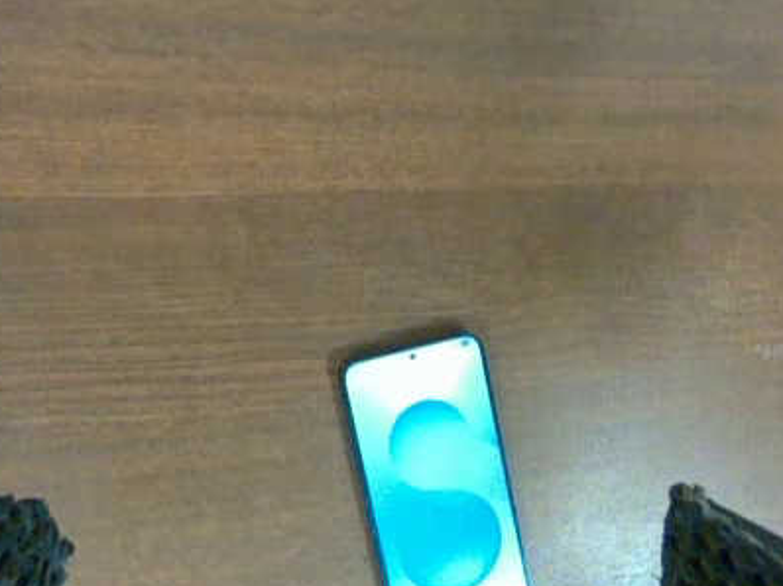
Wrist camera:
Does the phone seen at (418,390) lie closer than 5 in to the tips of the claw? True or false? False
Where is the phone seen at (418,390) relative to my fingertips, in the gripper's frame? Right: 1.0 in, then down: 4.2 in, then forward: 7.7 in
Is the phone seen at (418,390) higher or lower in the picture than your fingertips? Higher
